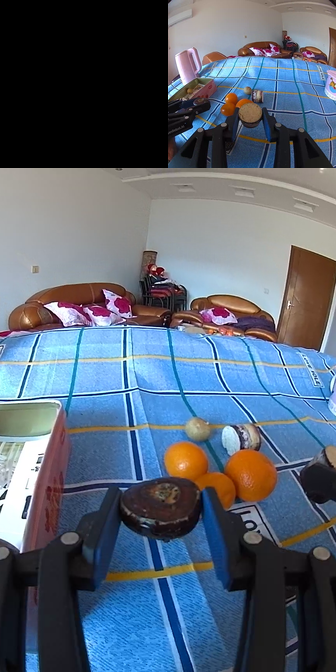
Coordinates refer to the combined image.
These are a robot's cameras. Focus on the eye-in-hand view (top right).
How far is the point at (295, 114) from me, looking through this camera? about 159 millimetres
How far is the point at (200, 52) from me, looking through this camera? about 1764 millimetres
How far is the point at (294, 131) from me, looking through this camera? about 64 millimetres
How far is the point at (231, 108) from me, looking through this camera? about 173 millimetres
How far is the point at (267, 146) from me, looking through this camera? about 109 millimetres
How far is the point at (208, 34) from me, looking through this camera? about 1694 millimetres
